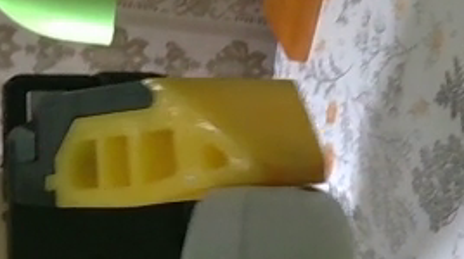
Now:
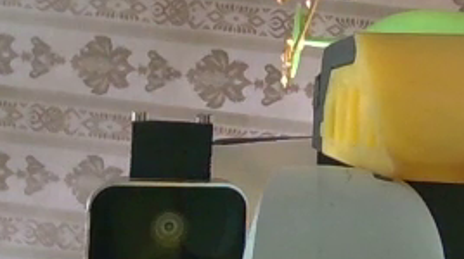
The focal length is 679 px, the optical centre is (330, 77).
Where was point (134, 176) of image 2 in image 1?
moved
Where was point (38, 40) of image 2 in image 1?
out of view
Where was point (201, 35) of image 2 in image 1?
out of view
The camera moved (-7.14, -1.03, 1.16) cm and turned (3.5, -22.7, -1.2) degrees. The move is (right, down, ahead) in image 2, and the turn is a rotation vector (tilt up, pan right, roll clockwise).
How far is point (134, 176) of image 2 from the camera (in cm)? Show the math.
Same point in image 1: it moved, so can't triangulate
Depth by eye ~ 18.6 cm
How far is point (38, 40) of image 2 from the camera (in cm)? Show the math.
Same point in image 1: out of view, so can't triangulate
Depth by eye ~ 77.7 cm
